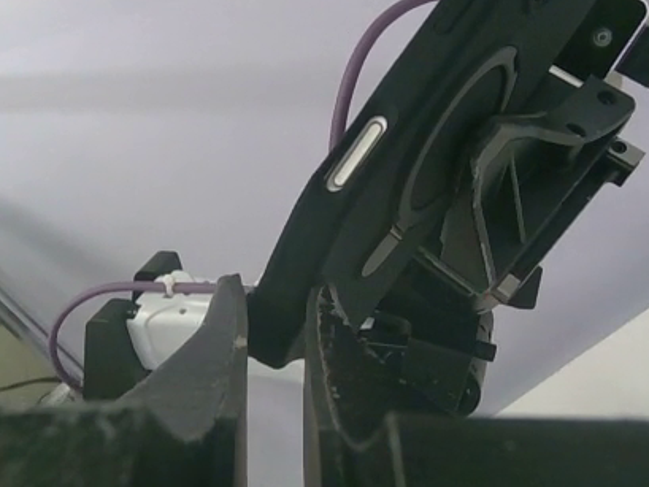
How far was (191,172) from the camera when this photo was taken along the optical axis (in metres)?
0.784

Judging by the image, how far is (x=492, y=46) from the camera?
0.532 feet

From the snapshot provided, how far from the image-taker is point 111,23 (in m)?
0.726

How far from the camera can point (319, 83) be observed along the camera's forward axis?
2.421 feet

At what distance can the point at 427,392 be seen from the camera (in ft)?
1.169

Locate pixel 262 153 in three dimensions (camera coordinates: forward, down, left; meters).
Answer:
(0.771, -0.114, 0.078)

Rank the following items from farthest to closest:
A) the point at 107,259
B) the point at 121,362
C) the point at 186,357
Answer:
1. the point at 107,259
2. the point at 121,362
3. the point at 186,357

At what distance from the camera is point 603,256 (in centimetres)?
80.7

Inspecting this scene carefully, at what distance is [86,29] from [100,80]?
0.062 m

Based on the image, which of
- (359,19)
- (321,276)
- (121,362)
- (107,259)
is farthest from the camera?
(107,259)

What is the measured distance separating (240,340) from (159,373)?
18mm

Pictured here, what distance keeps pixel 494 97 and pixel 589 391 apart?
1.990 feet

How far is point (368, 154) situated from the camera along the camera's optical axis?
0.472ft

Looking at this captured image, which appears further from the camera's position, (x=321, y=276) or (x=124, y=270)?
(x=124, y=270)

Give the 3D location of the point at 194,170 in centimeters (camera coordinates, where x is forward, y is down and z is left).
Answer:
(78.3, -9.4, 16.7)

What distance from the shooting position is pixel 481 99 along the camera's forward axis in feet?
0.580

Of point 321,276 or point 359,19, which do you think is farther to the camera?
point 359,19

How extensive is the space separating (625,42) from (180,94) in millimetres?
574

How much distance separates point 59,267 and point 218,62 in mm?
364

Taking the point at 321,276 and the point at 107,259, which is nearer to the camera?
the point at 321,276

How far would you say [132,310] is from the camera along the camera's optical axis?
1.406ft

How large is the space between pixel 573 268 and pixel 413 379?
53.6cm

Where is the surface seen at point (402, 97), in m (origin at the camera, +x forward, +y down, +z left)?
(0.146, -0.034, -0.018)
